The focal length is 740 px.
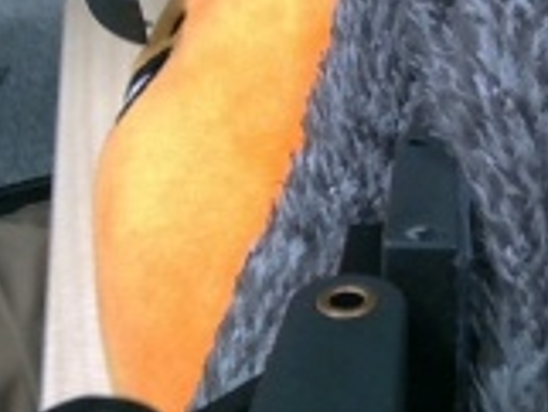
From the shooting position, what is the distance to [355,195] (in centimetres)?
9.0

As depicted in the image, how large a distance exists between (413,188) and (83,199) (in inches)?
7.87

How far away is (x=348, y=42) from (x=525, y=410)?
0.049 meters

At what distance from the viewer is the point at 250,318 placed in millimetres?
96

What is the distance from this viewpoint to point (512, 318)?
0.253 ft

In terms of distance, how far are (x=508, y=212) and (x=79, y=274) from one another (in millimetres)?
189

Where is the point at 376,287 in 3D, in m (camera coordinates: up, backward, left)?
(-0.008, -0.071, -0.010)

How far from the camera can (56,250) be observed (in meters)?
0.255

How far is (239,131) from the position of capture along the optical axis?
13.6cm

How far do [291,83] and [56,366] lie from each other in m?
0.132

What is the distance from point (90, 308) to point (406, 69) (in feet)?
0.558

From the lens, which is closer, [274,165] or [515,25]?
[515,25]

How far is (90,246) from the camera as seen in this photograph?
252 millimetres

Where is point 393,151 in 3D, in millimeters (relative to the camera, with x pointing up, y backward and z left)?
(7, -89, -14)

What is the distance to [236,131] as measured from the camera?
0.136 meters

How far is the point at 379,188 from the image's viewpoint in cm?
8.9

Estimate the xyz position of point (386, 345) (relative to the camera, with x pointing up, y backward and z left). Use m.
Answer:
(-0.012, -0.063, -0.010)

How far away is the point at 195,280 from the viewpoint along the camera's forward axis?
0.445 feet

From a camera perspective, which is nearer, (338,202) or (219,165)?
(338,202)
